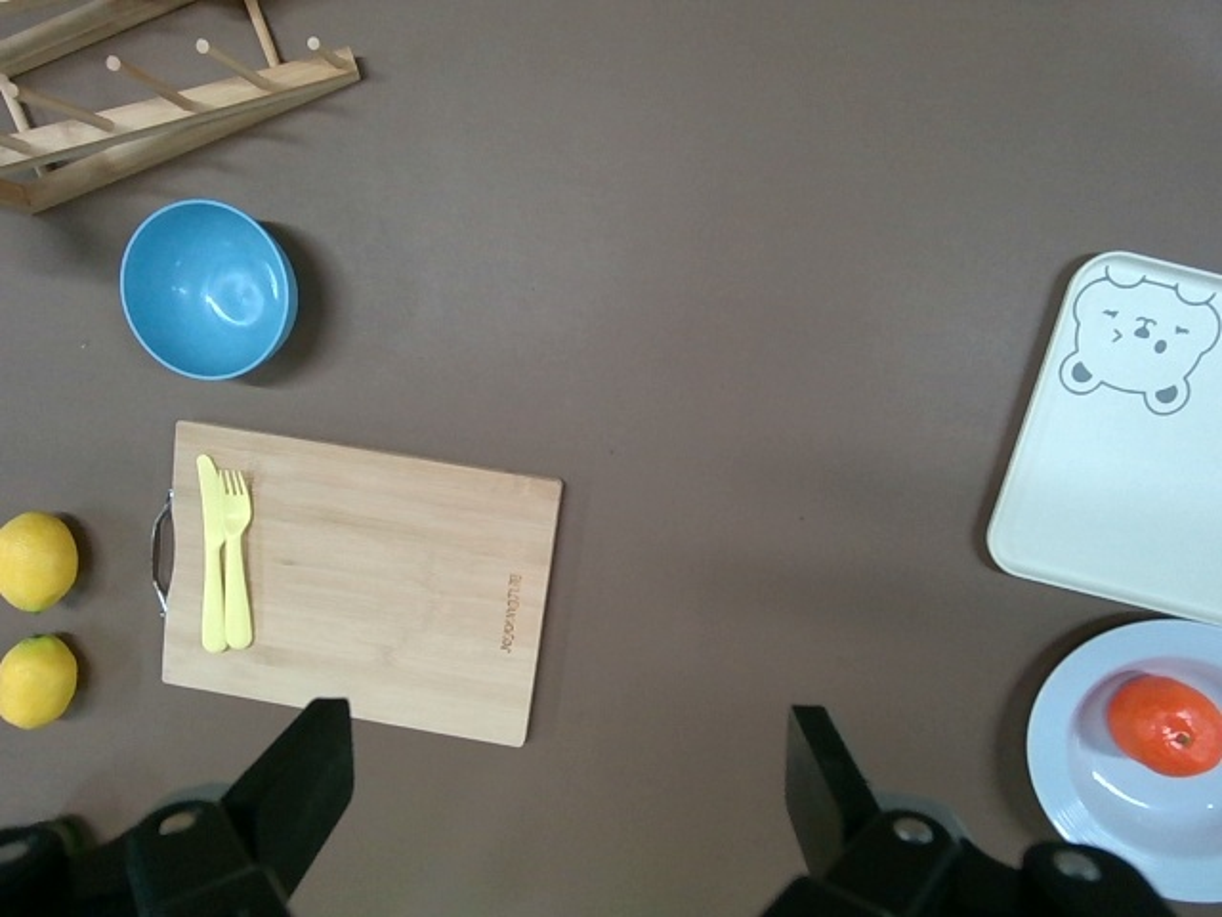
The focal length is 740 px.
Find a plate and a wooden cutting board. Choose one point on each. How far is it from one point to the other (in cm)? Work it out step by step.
Plate: at (1104, 801), depth ~ 63.0 cm
Wooden cutting board: at (401, 568), depth ~ 62.7 cm
Difference across the image ~ 63.4 cm
Depth difference = 63.0 - 62.7 = 0.3 cm
Total distance = sqrt(difference across the image**2 + depth difference**2) = sqrt(63.4**2 + 0.3**2) = 63.4 cm
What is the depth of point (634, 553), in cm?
62.4
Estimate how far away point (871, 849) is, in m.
0.102
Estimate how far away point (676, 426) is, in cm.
60.8
